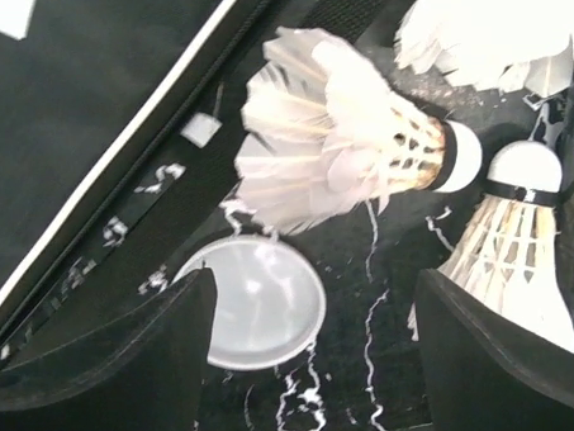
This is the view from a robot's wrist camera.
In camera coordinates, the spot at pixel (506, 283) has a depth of 193mm.
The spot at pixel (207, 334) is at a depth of 138mm.
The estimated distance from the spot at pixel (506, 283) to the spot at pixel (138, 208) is 143mm.
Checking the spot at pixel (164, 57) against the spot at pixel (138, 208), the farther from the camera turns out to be the spot at pixel (138, 208).
